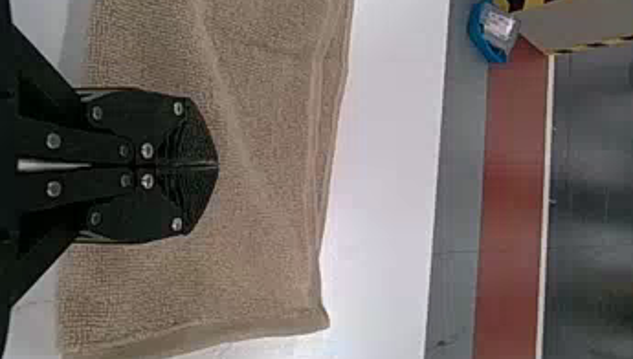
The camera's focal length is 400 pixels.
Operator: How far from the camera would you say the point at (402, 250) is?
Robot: About 1.2ft.
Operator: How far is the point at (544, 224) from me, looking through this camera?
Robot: About 8.4ft.
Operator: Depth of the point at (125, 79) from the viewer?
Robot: About 0.7ft.
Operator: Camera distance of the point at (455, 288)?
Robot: About 6.1ft.
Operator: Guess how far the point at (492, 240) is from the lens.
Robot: About 6.9ft.
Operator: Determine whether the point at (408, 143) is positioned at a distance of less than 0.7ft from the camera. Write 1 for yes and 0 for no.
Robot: 0
